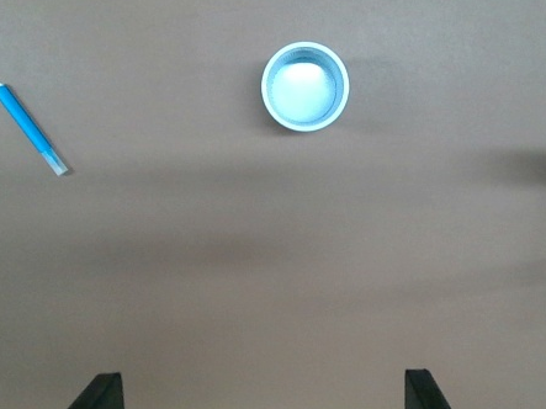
Operator: Taking depth into account, what's the distance between the blue cup located at <305, 86> and the spot at pixel <535, 52> in centimeters? Leave out the unit.
Robot: 27.4
Operator: So how far away from us is the blue cup located at <305, 86> in this picture in centimeters? Leave out the unit.
Robot: 56.3
Operator: What's the spatial distance between the spot at pixel <120, 296> and the spot at pixel <171, 90> in centimeters? Leave out the unit.
Robot: 28.6
Operator: What distance separates the spot at pixel <171, 90> from the camera in centimeters? Leave out the unit.
Robot: 58.8
Operator: what is distance of the spot at pixel <535, 52> to the camera
Report lengths in centimeters. Leave out the unit.
Robot: 54.3
Operator: Tell me the distance between the spot at pixel <106, 83> and the spot at pixel <415, 233>. Report lengths in centimeters. Leave out the unit.
Robot: 42.9
